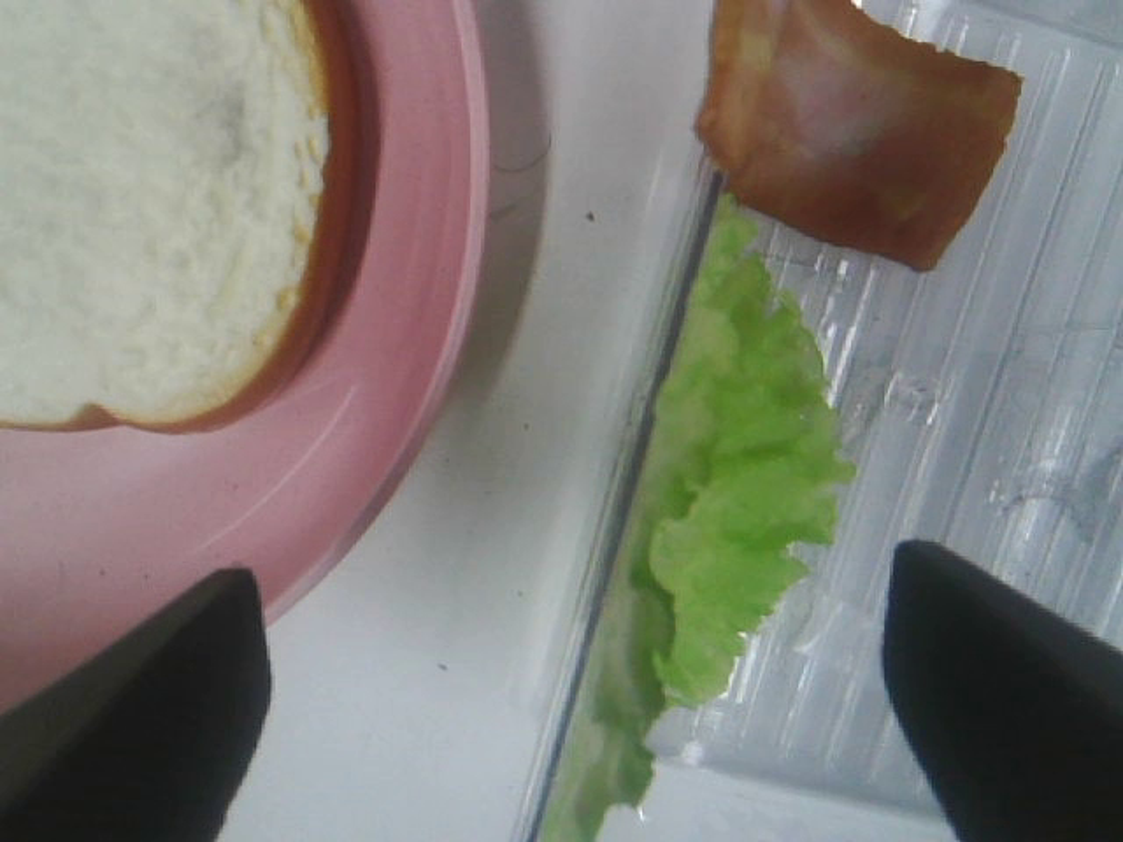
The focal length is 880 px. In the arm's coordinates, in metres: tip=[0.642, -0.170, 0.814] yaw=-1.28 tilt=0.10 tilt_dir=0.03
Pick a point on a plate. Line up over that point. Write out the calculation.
Plate: at (118, 516)
Where the gripper would land: (547, 444)
Error right in the image ≈ -0.087 m
Error up in the image ≈ -0.013 m
Image right, in the arm's axes = (cos(yaw), sin(yaw)) = (cos(-1.28), sin(-1.28)) = (0.287, -0.958)
Image up, in the arm's axes = (-sin(yaw), cos(yaw)) = (0.958, 0.287)
Move = error right · image right + error up · image up = -0.087 · (0.287, -0.958) + (-0.013) · (0.958, 0.287) = (-0.037, 0.080) m
Goal = tip + move = (0.642, -0.170) + (-0.037, 0.080) = (0.605, -0.090) m
Distance to move = √((-0.037)² + 0.080²) = 0.088 m
Already lined up (within 0.02 m)? 0.088 ≥ 0.02, so no
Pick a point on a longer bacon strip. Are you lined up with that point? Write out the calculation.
Longer bacon strip: at (848, 130)
Where the gripper would land: (547, 444)
Error right in the image ≈ 0.059 m
Error up in the image ≈ 0.066 m
Image right, in the arm's axes = (cos(yaw), sin(yaw)) = (cos(-1.28), sin(-1.28)) = (0.287, -0.958)
Image up, in the arm's axes = (-sin(yaw), cos(yaw)) = (0.958, 0.287)
Move = error right · image right + error up · image up = 0.059 · (0.287, -0.958) + 0.066 · (0.958, 0.287) = (0.080, -0.038) m
Goal = tip + move = (0.642, -0.170) + (0.080, -0.038) = (0.722, -0.208) m
Distance to move = √(0.080² + (-0.038)²) = 0.089 m
Lined up (within 0.02 m)? 0.089 ≥ 0.02, so no
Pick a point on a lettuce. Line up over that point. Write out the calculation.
Lettuce: at (743, 474)
Where the gripper would land: (547, 444)
Error right in the image ≈ 0.041 m
Error up in the image ≈ -0.003 m
Image right, in the arm's axes = (cos(yaw), sin(yaw)) = (cos(-1.28), sin(-1.28)) = (0.287, -0.958)
Image up, in the arm's axes = (-sin(yaw), cos(yaw)) = (0.958, 0.287)
Move = error right · image right + error up · image up = 0.041 · (0.287, -0.958) + (-0.003) · (0.958, 0.287) = (0.009, -0.040) m
Goal = tip + move = (0.642, -0.170) + (0.009, -0.040) = (0.651, -0.210) m
Distance to move = √(0.009² + (-0.040)²) = 0.041 m
Already lined up (within 0.02 m)? 0.041 ≥ 0.02, so no
